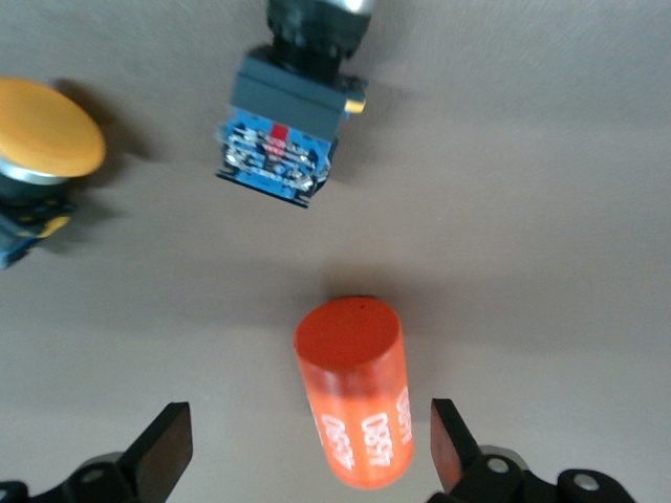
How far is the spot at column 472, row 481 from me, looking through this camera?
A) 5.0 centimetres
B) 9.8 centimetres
B

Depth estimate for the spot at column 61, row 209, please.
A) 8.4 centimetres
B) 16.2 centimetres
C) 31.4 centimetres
B

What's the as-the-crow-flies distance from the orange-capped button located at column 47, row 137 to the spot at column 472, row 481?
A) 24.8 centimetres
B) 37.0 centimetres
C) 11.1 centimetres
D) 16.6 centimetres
D

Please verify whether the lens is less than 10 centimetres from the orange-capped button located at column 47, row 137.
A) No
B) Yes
A

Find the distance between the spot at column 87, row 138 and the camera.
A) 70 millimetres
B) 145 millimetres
B

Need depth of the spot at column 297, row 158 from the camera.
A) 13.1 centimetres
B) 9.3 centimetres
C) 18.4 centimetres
A

